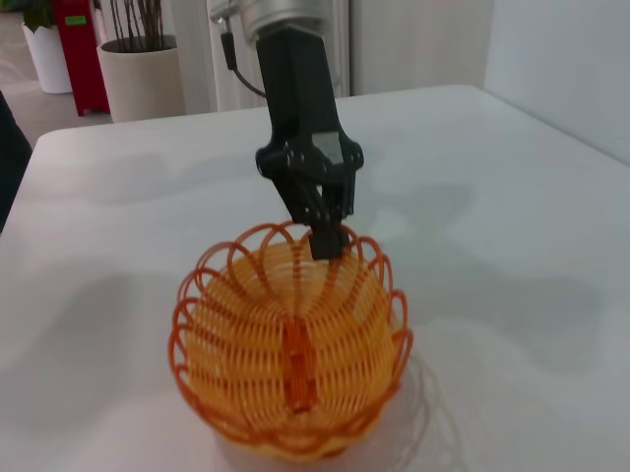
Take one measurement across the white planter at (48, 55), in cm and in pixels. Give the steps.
Actual size ≈ 36.9 cm
Opposite edges: (40, 28), (59, 93)
Size in the image = √((59 - 40)² + (93 - 28)²) = 68 px
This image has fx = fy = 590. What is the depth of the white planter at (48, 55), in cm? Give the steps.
Distance from the camera = focal length · actual size / size in the image = 590 · 36.9 / 68 = 320.2 cm
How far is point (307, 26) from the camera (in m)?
0.376
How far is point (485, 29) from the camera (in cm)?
90.0
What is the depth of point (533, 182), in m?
0.583
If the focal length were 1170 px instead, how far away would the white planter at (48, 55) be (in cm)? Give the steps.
Distance from the camera = focal length · actual size / size in the image = 1170 · 36.9 / 68 = 634.9 cm
